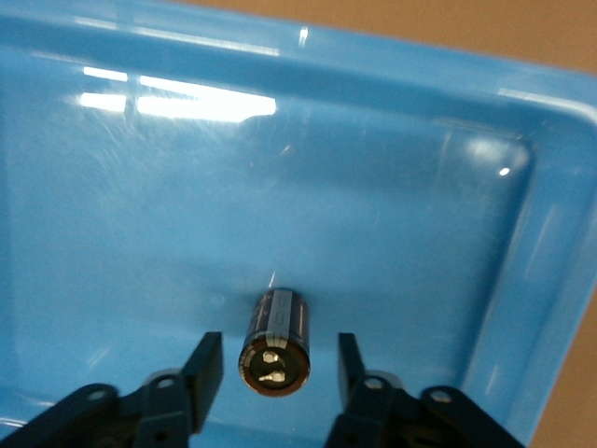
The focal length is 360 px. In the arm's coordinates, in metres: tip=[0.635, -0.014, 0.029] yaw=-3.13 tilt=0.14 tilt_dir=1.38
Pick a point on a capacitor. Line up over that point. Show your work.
Capacitor: at (276, 341)
Going straight down, the gripper lands at: (278, 364)
Error right in the picture ≈ 0.000 m
Error up in the picture ≈ 0.020 m
Picture right, in the arm's axes = (cos(yaw), sin(yaw)) = (cos(-3.13), sin(-3.13)) = (-1.000, -0.012)
Picture up, in the arm's axes = (-sin(yaw), cos(yaw)) = (0.012, -1.000)
Move = error right · picture right + error up · picture up = 0.000 · (-1.000, -0.012) + 0.020 · (0.012, -1.000) = (0.000, -0.020) m
Target = tip + move = (0.635, -0.014) + (0.000, -0.020) = (0.635, -0.034) m
Distance to move = √(0.000² + (-0.020)²) = 0.02000 m
Lined up before moving (within 0.02 m)? 0.02000 ≥ 0.02, so no
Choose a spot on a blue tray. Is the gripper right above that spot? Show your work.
Blue tray: at (541, 232)
Going straight down, the gripper lands at: (278, 364)
Error right in the picture ≈ 0.122 m
Error up in the picture ≈ 0.056 m
Picture right, in the arm's axes = (cos(yaw), sin(yaw)) = (cos(-3.13), sin(-3.13)) = (-1.000, -0.012)
Picture up, in the arm's axes = (-sin(yaw), cos(yaw)) = (0.012, -1.000)
Move = error right · picture right + error up · picture up = 0.122 · (-1.000, -0.012) + 0.056 · (0.012, -1.000) = (-0.121, -0.057) m
Target = tip + move = (0.635, -0.014) + (-0.121, -0.057) = (0.514, -0.071) m
Distance to move = √((-0.121)² + (-0.057)²) = 0.134 m
Lined up (within 0.02 m)? 0.134 ≥ 0.02, so no
